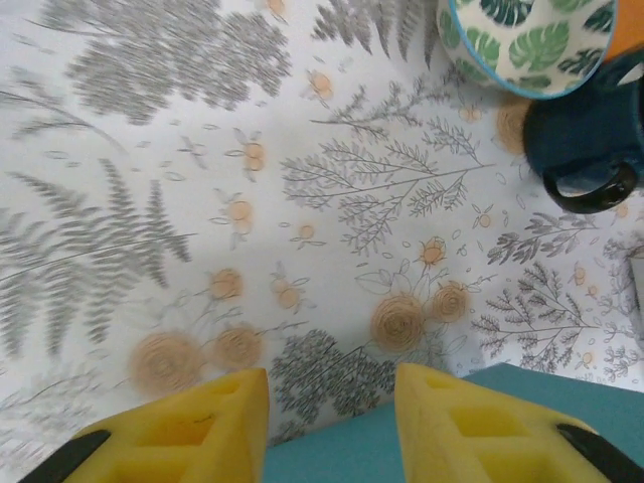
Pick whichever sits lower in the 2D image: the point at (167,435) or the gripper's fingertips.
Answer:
The point at (167,435)
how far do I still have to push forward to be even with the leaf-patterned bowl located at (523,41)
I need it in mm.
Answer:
239 mm
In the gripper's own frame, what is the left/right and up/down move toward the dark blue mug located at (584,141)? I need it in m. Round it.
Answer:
0.16 m right, 0.02 m up
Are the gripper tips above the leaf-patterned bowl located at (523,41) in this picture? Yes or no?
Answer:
No
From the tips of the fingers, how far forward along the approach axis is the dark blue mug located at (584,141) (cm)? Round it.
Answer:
18 cm
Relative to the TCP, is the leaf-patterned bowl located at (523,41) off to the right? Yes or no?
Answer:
Yes
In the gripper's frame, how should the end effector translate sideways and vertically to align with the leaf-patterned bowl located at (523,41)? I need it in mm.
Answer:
137 mm right, 80 mm up
